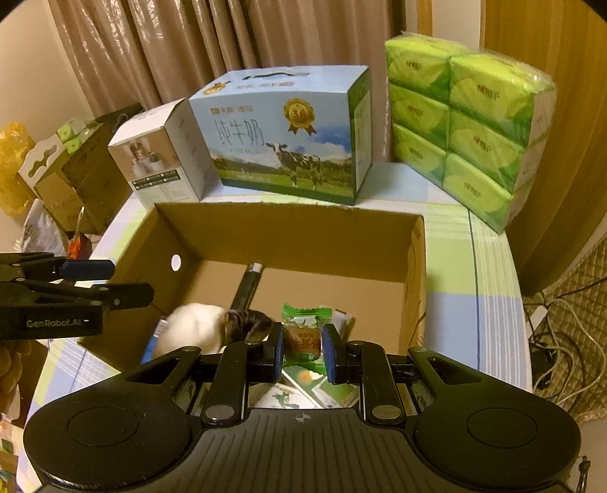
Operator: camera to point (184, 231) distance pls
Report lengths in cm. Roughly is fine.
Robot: 38 centimetres.
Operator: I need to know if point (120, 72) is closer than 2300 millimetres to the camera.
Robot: Yep.
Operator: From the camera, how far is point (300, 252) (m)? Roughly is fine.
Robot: 0.36 metres.
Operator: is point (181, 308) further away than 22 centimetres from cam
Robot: Yep.
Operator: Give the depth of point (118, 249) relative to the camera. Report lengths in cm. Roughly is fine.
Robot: 50 centimetres.
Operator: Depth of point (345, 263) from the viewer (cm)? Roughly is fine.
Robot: 35 centimetres.
